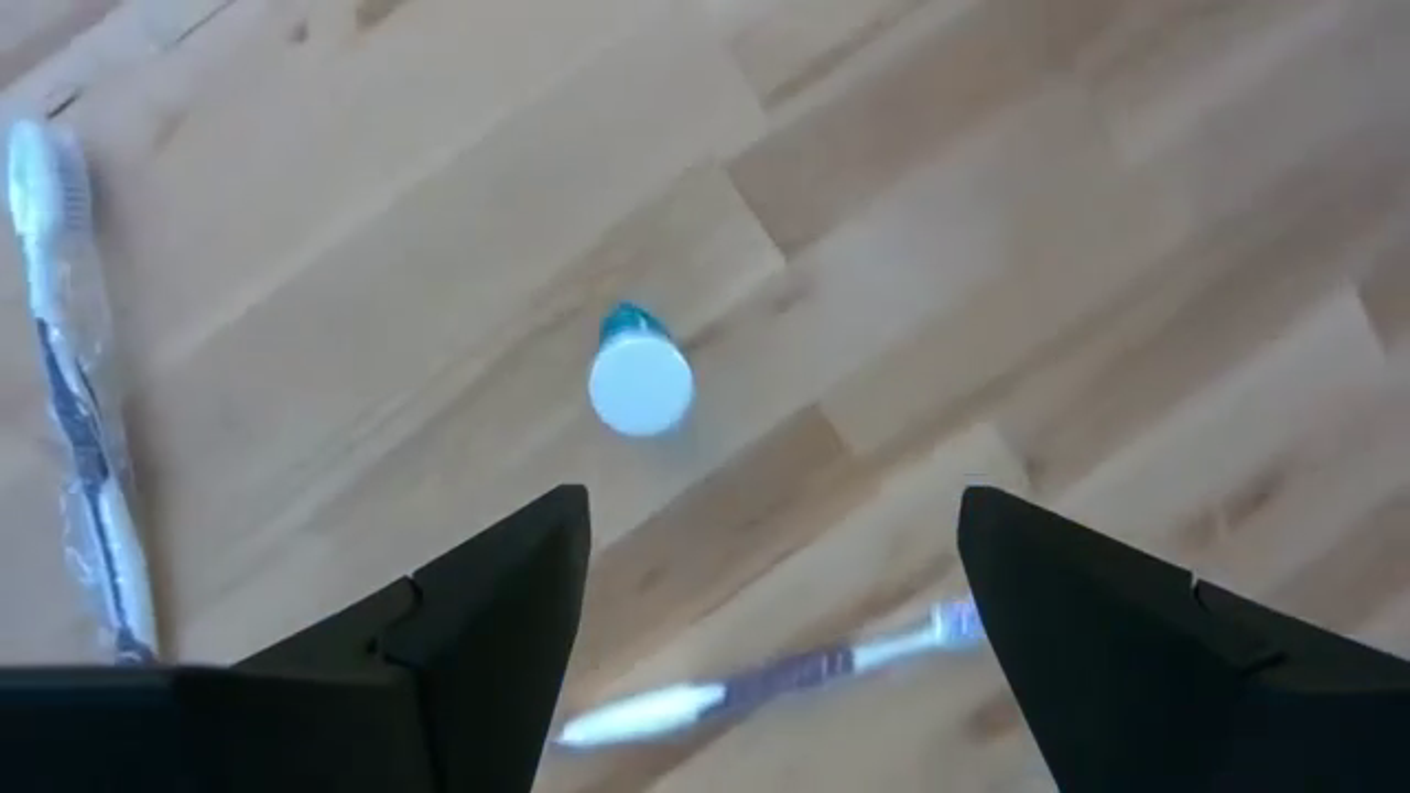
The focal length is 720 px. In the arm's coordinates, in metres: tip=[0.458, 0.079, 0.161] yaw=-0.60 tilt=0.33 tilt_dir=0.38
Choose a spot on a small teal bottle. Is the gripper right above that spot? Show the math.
Small teal bottle: pixel (642, 384)
Spot straight below the gripper: (664, 428)
Error right in the picture: about -0.015 m
Error up in the picture: about 0.020 m
Picture right, in the arm's axes = (cos(yaw), sin(yaw)) = (cos(-0.60), sin(-0.60)) = (0.825, -0.565)
Picture up, in the arm's axes = (-sin(yaw), cos(yaw)) = (0.565, 0.825)
Move = error right * picture right + error up * picture up = -0.015 * (0.825, -0.565) + 0.020 * (0.565, 0.825) = (-0.001, 0.025) m
Goal = tip + move = (0.458, 0.079) + (-0.001, 0.025) = (0.457, 0.104) m
Length of the move = sqrt((-0.001)^2 + 0.025^2) = 0.025 m
Lined up (within 0.02 m)? 0.025 >= 0.02, so no
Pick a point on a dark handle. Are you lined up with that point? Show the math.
Dark handle: pixel (80, 419)
Spot straight below the gripper: (664, 428)
Error right in the picture: about -0.183 m
Error up in the picture: about 0.007 m
Picture right, in the arm's axes = (cos(yaw), sin(yaw)) = (cos(-0.60), sin(-0.60)) = (0.825, -0.565)
Picture up, in the arm's axes = (-sin(yaw), cos(yaw)) = (0.565, 0.825)
Move = error right * picture right + error up * picture up = -0.183 * (0.825, -0.565) + 0.007 * (0.565, 0.825) = (-0.147, 0.109) m
Goal = tip + move = (0.458, 0.079) + (-0.147, 0.109) = (0.311, 0.188) m
Length of the move = sqrt((-0.147)^2 + 0.109^2) = 0.183 m
Lined up (within 0.02 m)? 0.183 >= 0.02, so no
